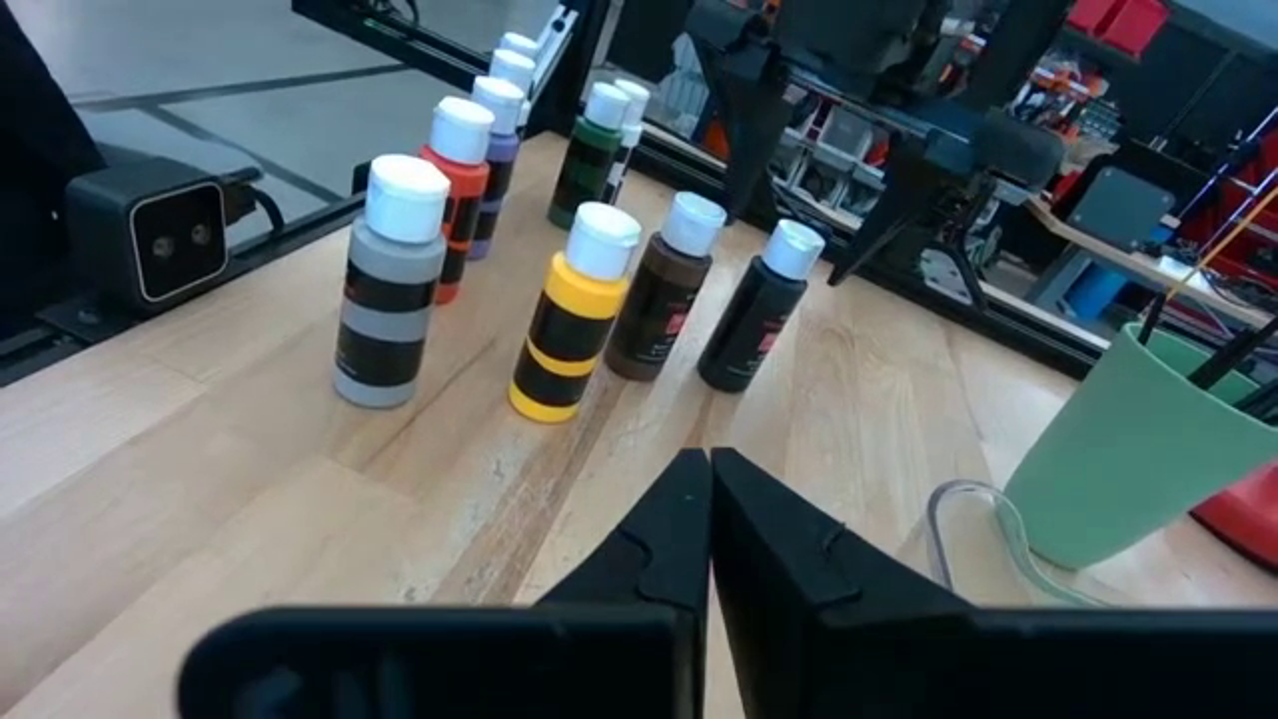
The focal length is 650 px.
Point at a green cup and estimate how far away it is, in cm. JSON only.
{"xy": [1147, 446], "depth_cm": 30.8}
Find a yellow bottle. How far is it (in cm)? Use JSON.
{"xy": [584, 292], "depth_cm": 25.8}
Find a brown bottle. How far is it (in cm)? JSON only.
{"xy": [671, 270], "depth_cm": 31.0}
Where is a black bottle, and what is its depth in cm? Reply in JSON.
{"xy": [769, 290], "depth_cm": 33.3}
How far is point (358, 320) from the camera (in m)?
0.241
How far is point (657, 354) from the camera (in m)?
0.340
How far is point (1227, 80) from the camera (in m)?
3.441
